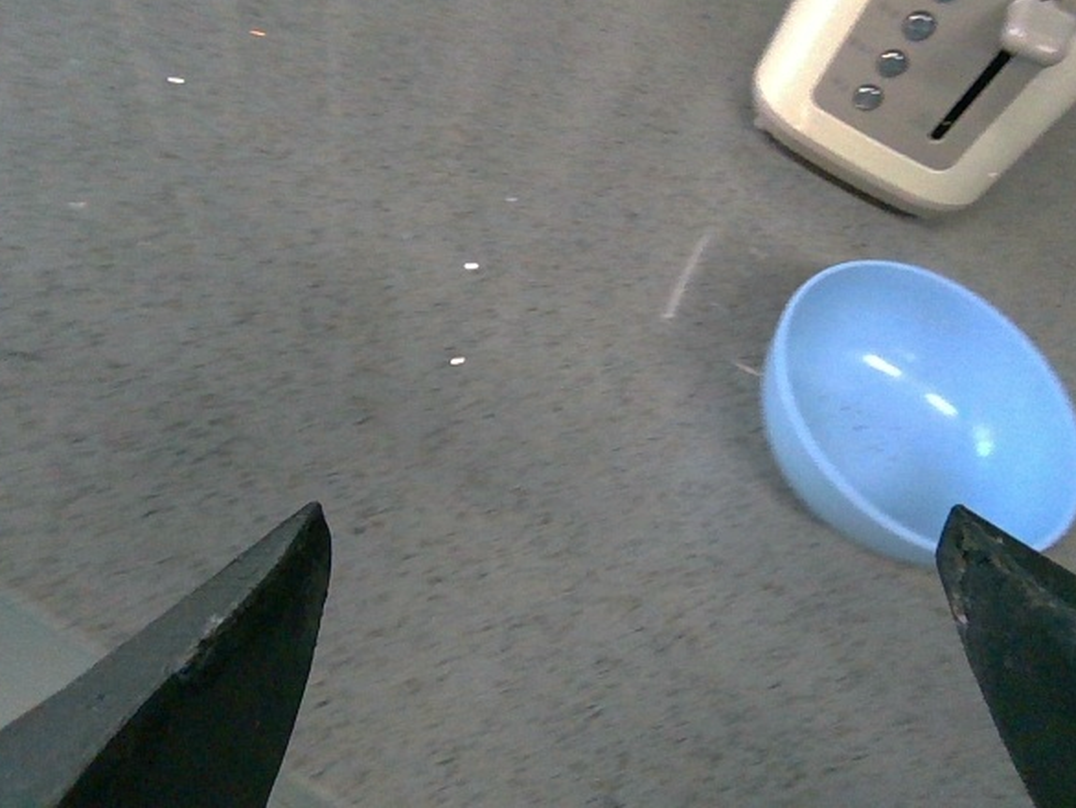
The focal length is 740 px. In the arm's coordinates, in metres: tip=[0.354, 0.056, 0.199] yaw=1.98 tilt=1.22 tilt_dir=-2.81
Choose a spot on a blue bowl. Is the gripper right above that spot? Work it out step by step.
Blue bowl: at (911, 402)
Where the gripper would land: (464, 782)
Offset right in the image ≈ 0.195 m
Offset up in the image ≈ 0.167 m
Image right, in the arm's axes = (cos(yaw), sin(yaw)) = (cos(1.98), sin(1.98)) = (-0.398, 0.917)
Image up, in the arm's axes = (-sin(yaw), cos(yaw)) = (-0.917, -0.398)
Move = offset right · image right + offset up · image up = 0.195 · (-0.398, 0.917) + 0.167 · (-0.917, -0.398) = (-0.231, 0.112) m
Goal = tip + move = (0.354, 0.056) + (-0.231, 0.112) = (0.123, 0.168) m
Distance to move = √((-0.231)² + 0.112²) = 0.257 m
Lined up (within 0.02 m)? 0.257 ≥ 0.02, so no
